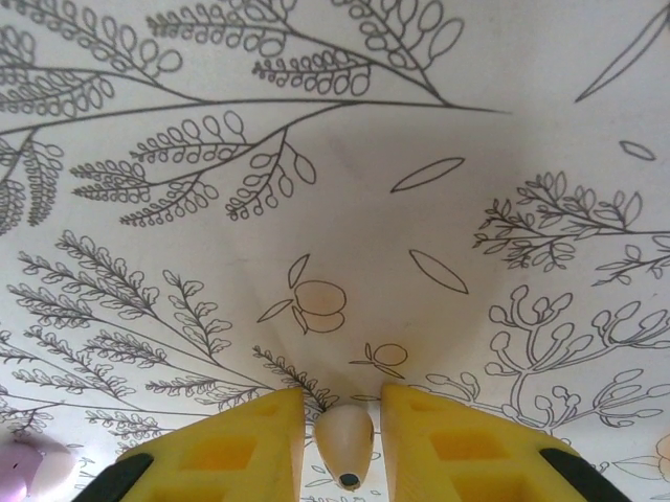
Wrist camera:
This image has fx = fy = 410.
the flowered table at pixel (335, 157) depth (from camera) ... 5.8 centimeters.
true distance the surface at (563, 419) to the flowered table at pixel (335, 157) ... 8.2 centimeters.
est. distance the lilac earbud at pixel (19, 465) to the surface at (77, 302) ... 6.4 centimeters.
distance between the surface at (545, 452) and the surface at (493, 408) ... 3.1 centimeters.
